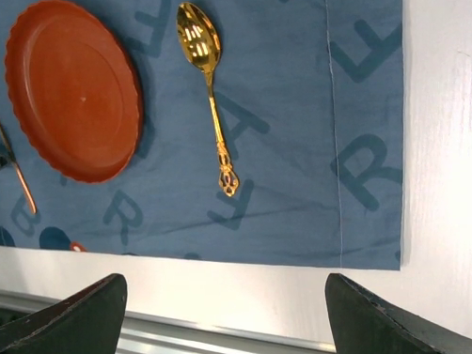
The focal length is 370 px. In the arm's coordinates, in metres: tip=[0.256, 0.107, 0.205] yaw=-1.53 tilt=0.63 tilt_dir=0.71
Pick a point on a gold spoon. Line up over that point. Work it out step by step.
Gold spoon: pixel (197, 34)
Spot straight below the gripper: (321, 174)
Gap right in the picture: about -0.104 m
Gap up in the picture: about 0.106 m
Picture right, in the arm's axes = (cos(yaw), sin(yaw)) = (cos(-1.53), sin(-1.53)) = (0.041, -0.999)
Picture up, in the arm's axes = (-sin(yaw), cos(yaw)) = (0.999, 0.041)
Move = gap right * picture right + gap up * picture up = -0.104 * (0.041, -0.999) + 0.106 * (0.999, 0.041) = (0.102, 0.108) m
Goal = tip + move = (0.256, 0.107) + (0.102, 0.108) = (0.358, 0.215) m
Distance to move = sqrt(0.102^2 + 0.108^2) = 0.149 m
Already lined up (within 0.02 m)? 0.149 >= 0.02, so no
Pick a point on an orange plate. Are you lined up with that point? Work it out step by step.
Orange plate: pixel (71, 78)
Spot straight below the gripper: (321, 174)
Gap right in the picture: about -0.261 m
Gap up in the picture: about 0.073 m
Picture right, in the arm's axes = (cos(yaw), sin(yaw)) = (cos(-1.53), sin(-1.53)) = (0.041, -0.999)
Picture up, in the arm's axes = (-sin(yaw), cos(yaw)) = (0.999, 0.041)
Move = gap right * picture right + gap up * picture up = -0.261 * (0.041, -0.999) + 0.073 * (0.999, 0.041) = (0.062, 0.264) m
Goal = tip + move = (0.256, 0.107) + (0.062, 0.264) = (0.318, 0.371) m
Distance to move = sqrt(0.062^2 + 0.264^2) = 0.271 m
Lined up (within 0.02 m)? 0.271 >= 0.02, so no
